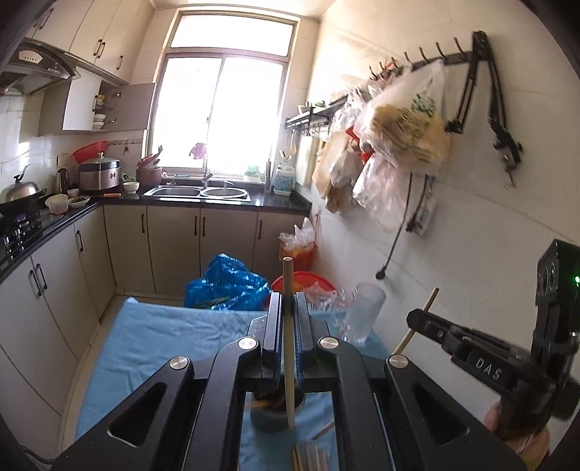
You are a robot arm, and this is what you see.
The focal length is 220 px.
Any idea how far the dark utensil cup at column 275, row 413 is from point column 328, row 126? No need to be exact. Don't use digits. four feet
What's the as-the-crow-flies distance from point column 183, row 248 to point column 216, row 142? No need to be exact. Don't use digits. three feet
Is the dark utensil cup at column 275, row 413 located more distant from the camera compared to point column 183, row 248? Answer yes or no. no
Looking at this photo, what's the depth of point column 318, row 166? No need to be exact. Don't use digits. four feet
